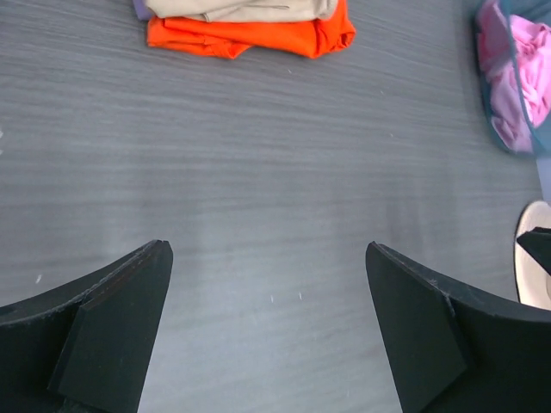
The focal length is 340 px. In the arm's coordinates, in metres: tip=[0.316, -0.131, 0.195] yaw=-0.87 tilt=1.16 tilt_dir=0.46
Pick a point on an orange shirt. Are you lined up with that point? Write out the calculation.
Orange shirt: at (312, 39)
Going straight down, the gripper lands at: (175, 266)
Error right in the image ≈ 0.131 m
Error up in the image ≈ 0.262 m
Image right, in the arm's axes = (cos(yaw), sin(yaw)) = (cos(-0.87), sin(-0.87)) = (0.645, -0.764)
Image up, in the arm's axes = (-sin(yaw), cos(yaw)) = (0.764, 0.645)
Move = error right × image right + error up × image up = 0.131 × (0.645, -0.764) + 0.262 × (0.764, 0.645) = (0.285, 0.069) m
Goal = tip + move = (0.316, -0.131) + (0.285, 0.069) = (0.601, -0.062) m
Length of the move = √(0.285² + 0.069²) = 0.293 m
Lined up (within 0.02 m)? 0.293 ≥ 0.02, so no
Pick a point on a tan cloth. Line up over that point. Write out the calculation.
Tan cloth: at (281, 13)
Going straight down, the gripper lands at: (175, 266)
Error right in the image ≈ 0.079 m
Error up in the image ≈ 0.260 m
Image right, in the arm's axes = (cos(yaw), sin(yaw)) = (cos(-0.87), sin(-0.87)) = (0.645, -0.764)
Image up, in the arm's axes = (-sin(yaw), cos(yaw)) = (0.764, 0.645)
Move = error right × image right + error up × image up = 0.079 × (0.645, -0.764) + 0.260 × (0.764, 0.645) = (0.250, 0.107) m
Goal = tip + move = (0.316, -0.131) + (0.250, 0.107) = (0.566, -0.024) m
Length of the move = √(0.250² + 0.107²) = 0.272 m
Lined up before moving (within 0.02 m)? 0.272 ≥ 0.02, so no
